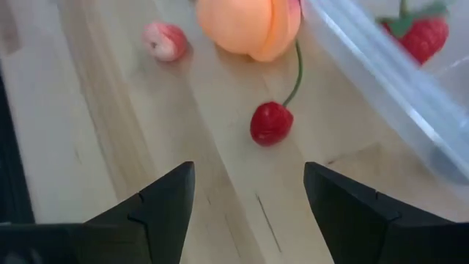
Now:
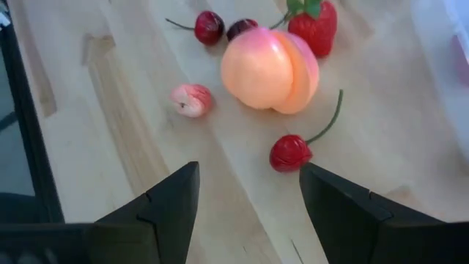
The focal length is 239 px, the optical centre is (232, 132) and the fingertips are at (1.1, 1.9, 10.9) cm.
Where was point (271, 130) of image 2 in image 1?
[247, 79]
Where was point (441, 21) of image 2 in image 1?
out of view
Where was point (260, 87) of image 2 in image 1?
[237, 29]
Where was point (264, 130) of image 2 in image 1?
[240, 79]
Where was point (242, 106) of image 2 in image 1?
[217, 50]
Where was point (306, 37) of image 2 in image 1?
out of view
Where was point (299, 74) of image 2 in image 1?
[278, 16]
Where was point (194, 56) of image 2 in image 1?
out of view
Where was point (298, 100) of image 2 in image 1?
[275, 47]
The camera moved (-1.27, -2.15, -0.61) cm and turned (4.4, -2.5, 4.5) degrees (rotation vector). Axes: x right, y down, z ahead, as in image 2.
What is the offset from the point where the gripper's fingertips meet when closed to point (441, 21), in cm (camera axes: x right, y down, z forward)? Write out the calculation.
Same point in image 1: out of view, so can't triangulate
Estimated depth ≈ 16.0 cm
Right of the camera = (x - centre x) × depth / focal length = (441 - 232) × 16.0 / 239 = 14.0 cm
Down from the camera = (y - centre y) × depth / focal length = (21 - 132) × 16.0 / 239 = -7.4 cm
Offset = (right, down, depth) - fingertips = (14.0, -7.4, 16.0) - (1.1, 1.9, 10.9) = (12.9, -9.3, 5.1) cm
Is that point where the fingertips would close? no
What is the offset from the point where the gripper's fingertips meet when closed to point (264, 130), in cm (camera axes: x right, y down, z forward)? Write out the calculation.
Same point in image 1: (240, 79)
Lens distortion: small
Without the rotation = (240, 79) rotated by (-4.4, 2.5, -4.5) degrees = (247, 97)
Shift in y = 97 - 130 = -33 px
Pixels from centre = 97 - 132 = -35 px
Depth = (focal length × move down - pixels from centre × move ahead) / shift = (239 × (-2.15) - (-35) × (-0.61)) / (-33) = (-513.85 - 21.35) / (-33) = -535.2 / (-33) = 16.2 cm
Right of the camera = (x - centre x) × depth / focal length = (264 - 232) × 16.2 / 239 = 2.2 cm
Down from the camera = (y - centre y) × depth / focal length = (130 - 132) × 16.2 / 239 = -0.1 cm
Offset = (right, down, depth) - fingertips = (2.2, -0.1, 16.2) - (1.1, 1.9, 10.9) = (1.1, -2.0, 5.3) cm
Is that point where the fingertips would close? no
